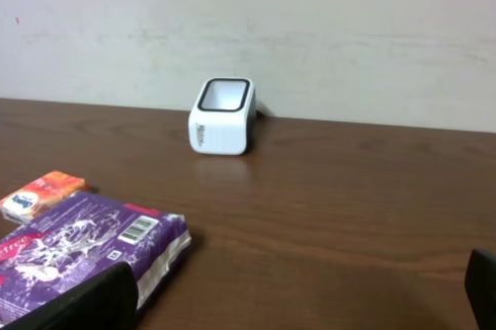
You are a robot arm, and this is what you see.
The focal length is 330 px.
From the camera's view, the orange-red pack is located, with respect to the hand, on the left.
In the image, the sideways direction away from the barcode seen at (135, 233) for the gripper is right.
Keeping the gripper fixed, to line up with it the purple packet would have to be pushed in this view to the right.
